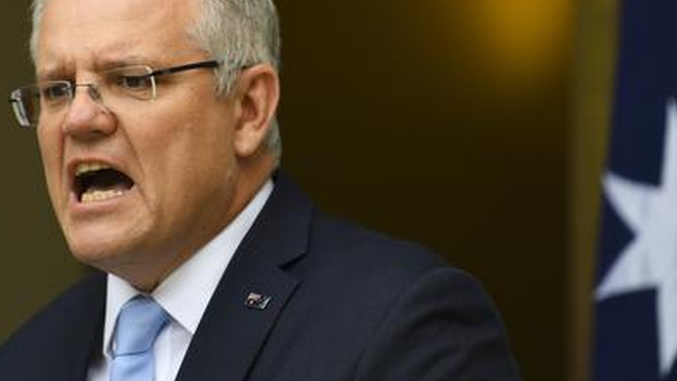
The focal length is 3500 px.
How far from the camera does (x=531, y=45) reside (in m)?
9.12

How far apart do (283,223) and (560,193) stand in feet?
13.2

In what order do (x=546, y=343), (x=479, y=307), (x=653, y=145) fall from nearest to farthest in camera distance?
(x=479, y=307) → (x=653, y=145) → (x=546, y=343)

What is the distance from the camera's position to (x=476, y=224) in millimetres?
9184

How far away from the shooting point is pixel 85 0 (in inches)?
193

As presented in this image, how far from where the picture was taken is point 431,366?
4500 mm

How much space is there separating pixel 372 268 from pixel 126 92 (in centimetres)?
42

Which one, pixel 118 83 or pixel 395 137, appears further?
pixel 395 137

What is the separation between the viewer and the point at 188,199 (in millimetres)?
4914

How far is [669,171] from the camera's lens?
6961 millimetres

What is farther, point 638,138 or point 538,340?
point 538,340

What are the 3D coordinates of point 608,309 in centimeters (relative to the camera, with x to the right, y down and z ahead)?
(54, 24, 706)

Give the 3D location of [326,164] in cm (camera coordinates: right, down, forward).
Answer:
(-3, -7, 945)

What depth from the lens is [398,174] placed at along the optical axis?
30.6 feet

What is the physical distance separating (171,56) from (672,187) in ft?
7.42

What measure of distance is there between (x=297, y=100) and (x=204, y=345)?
4674 mm

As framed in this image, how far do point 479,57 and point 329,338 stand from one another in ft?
14.9

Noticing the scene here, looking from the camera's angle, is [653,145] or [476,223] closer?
[653,145]

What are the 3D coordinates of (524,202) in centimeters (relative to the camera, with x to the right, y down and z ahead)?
(48, 3, 912)

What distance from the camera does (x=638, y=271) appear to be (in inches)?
276

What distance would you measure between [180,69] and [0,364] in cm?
86

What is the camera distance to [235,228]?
16.7 feet

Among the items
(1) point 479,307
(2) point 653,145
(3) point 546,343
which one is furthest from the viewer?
(3) point 546,343
